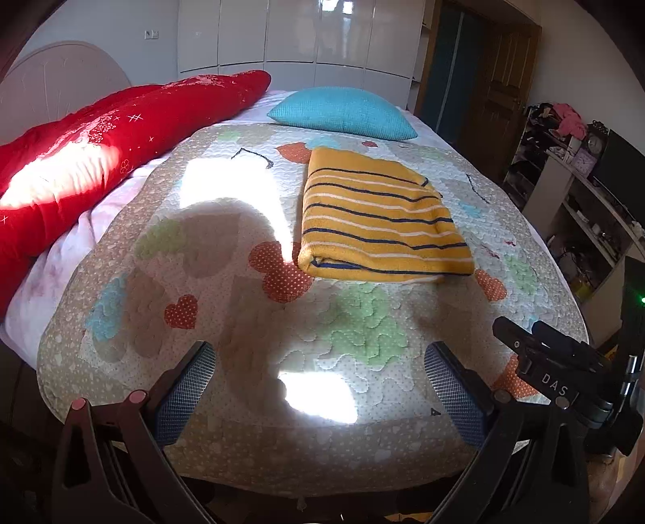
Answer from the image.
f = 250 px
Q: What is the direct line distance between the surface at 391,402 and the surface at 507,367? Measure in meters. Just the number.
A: 0.159
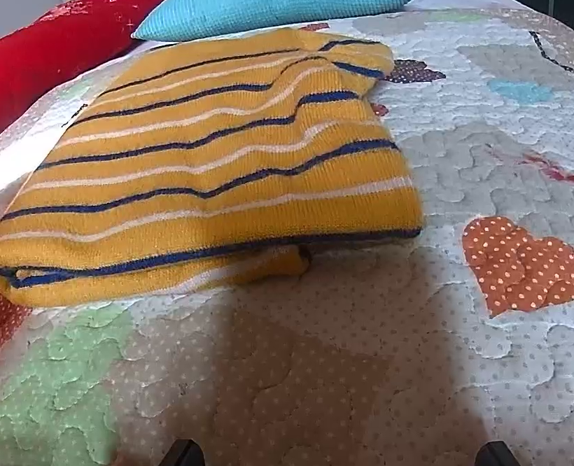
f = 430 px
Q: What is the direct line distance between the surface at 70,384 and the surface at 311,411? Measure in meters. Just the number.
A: 0.108
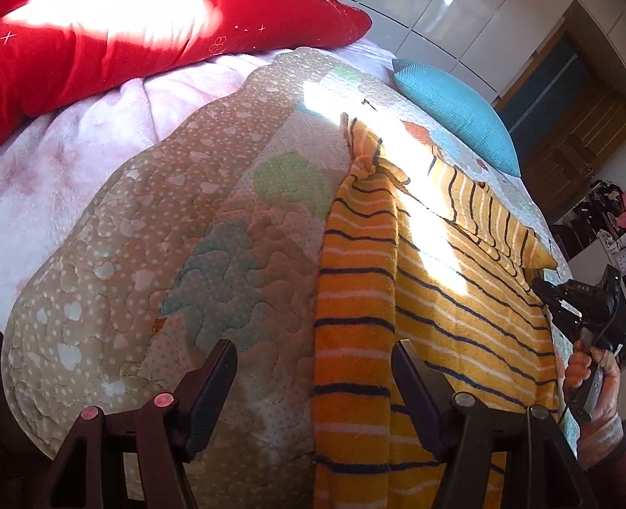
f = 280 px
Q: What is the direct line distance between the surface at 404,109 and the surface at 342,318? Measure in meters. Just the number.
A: 0.522
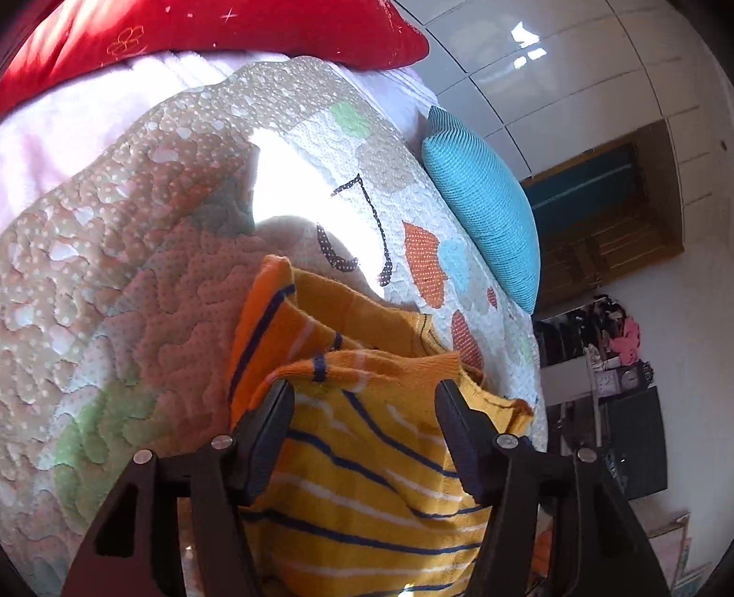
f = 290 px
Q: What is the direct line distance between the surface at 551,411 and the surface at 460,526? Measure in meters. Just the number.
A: 1.771
